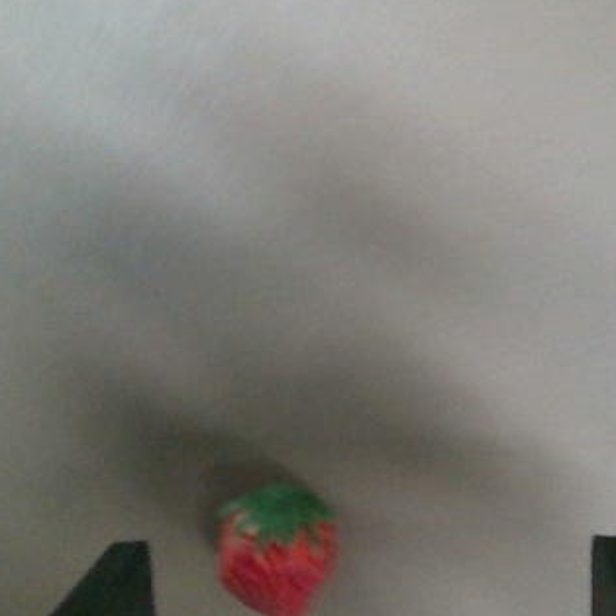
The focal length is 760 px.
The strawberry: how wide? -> 1.4 inches
